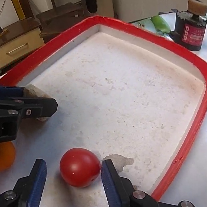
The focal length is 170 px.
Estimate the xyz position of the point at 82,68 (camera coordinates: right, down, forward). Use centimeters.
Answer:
(-2.7, -4.7, 21.8)

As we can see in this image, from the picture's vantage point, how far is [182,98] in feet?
0.611

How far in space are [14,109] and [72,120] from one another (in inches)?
3.00

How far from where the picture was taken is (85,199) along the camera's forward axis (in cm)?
12.4

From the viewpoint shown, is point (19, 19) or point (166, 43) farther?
point (19, 19)

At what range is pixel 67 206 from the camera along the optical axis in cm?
11.9

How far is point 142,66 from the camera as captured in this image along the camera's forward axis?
21.7cm

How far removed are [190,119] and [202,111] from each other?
2.0 cm

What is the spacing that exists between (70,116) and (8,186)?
9.8 centimetres

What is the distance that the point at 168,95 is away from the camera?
18.8cm

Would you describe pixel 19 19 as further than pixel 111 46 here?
Yes

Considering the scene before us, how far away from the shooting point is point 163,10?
1.381m

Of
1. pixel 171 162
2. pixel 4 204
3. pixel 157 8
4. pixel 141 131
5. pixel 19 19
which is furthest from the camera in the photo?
pixel 19 19

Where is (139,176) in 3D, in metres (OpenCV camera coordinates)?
(0.034, 0.063, 0.136)

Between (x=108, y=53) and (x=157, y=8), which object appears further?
(x=157, y=8)

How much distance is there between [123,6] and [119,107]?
2045 millimetres

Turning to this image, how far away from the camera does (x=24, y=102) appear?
0.126m

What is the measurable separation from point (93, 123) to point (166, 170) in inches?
3.37

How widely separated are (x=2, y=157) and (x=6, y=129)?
0.058 m

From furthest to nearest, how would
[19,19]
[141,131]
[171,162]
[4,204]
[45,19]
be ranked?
[19,19], [45,19], [141,131], [171,162], [4,204]

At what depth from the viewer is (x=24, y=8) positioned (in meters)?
1.512

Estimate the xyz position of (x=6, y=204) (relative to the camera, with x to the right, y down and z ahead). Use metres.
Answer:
(-0.043, 0.047, 0.057)

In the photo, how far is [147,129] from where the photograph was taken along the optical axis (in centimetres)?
16.3
